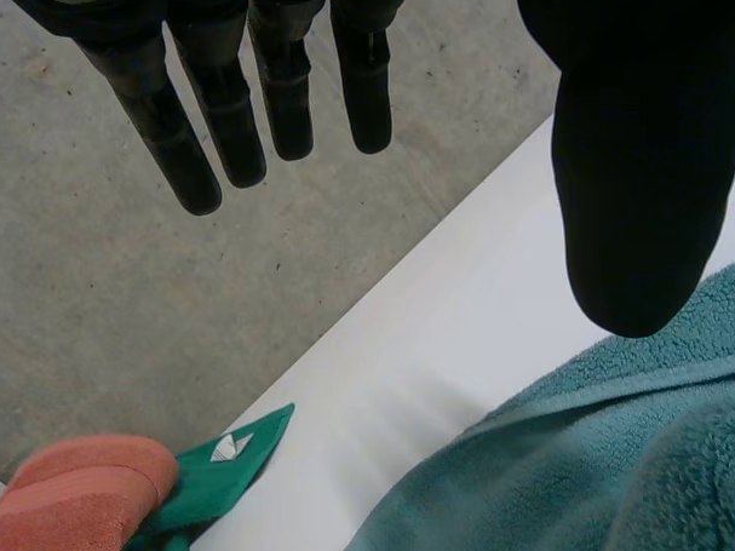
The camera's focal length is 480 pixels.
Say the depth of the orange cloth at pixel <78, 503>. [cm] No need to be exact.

32 centimeters

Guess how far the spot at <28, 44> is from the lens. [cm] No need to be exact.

47 centimeters

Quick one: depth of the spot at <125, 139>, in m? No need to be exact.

0.50 meters

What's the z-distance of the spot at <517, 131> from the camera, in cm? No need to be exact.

66 centimeters

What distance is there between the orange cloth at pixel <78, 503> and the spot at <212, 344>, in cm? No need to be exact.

24 centimeters

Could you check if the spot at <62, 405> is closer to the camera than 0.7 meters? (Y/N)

Y

